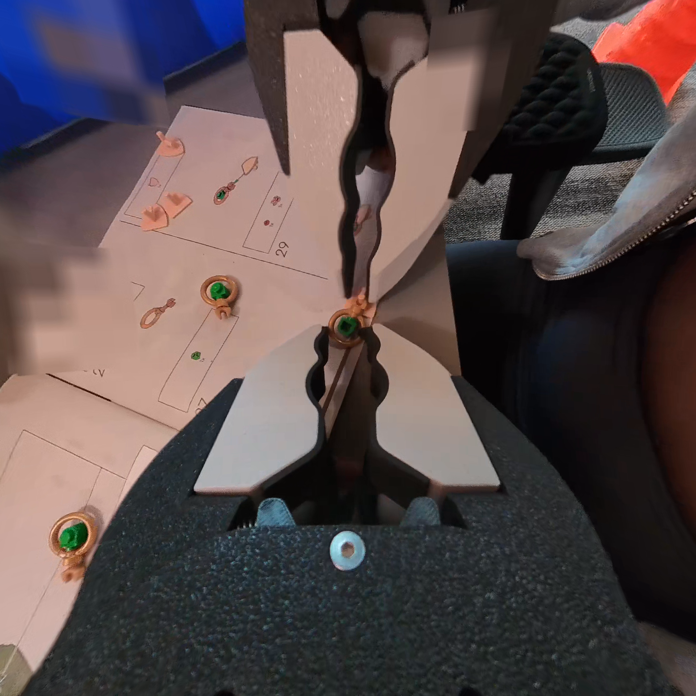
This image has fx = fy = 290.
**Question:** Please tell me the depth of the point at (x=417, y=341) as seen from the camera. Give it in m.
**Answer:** 0.146 m.

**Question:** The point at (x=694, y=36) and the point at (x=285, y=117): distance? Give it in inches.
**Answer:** 53.1 in.

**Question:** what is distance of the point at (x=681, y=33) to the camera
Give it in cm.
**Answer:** 76.6 cm.

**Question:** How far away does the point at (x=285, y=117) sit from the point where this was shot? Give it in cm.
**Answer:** 10.7 cm.

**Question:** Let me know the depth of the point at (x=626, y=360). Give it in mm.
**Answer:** 172 mm.

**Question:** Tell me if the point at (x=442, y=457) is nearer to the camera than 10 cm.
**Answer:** Yes.

